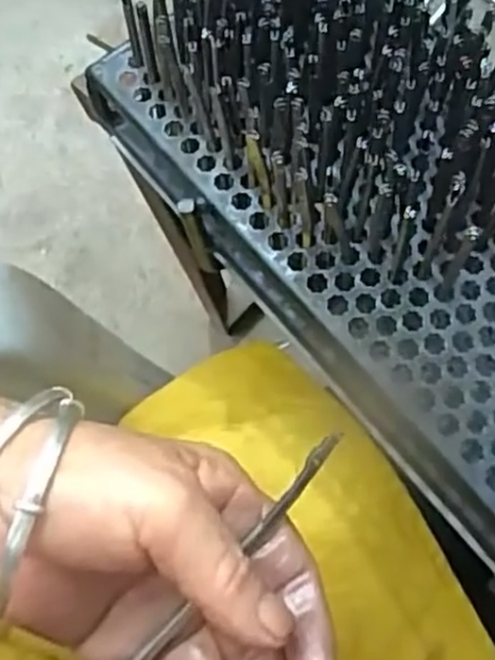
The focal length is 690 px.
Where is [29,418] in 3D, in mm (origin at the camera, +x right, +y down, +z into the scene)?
(-69, 25, 246)

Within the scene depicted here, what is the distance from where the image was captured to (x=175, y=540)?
229 mm

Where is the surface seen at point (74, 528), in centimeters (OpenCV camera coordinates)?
(-4.9, 5.5, 22.9)

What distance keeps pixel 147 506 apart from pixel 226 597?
0.118 feet

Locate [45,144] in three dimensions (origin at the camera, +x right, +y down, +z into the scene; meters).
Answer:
(-0.278, -0.264, 0.974)

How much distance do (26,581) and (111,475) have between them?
4.1cm

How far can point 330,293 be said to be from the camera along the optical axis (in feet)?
0.90

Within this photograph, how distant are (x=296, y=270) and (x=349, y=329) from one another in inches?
1.24

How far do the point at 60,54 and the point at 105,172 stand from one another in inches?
7.41

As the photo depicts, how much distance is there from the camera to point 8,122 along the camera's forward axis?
3.191ft

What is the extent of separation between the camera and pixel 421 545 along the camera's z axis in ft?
1.20

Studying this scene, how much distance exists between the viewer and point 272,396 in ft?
1.30

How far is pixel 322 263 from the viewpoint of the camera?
0.910 feet

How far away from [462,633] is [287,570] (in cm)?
15.8

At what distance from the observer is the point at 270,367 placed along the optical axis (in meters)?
0.41

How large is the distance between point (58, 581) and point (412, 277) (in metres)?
0.16

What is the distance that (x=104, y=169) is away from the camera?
956mm

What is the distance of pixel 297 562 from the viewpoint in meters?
0.26
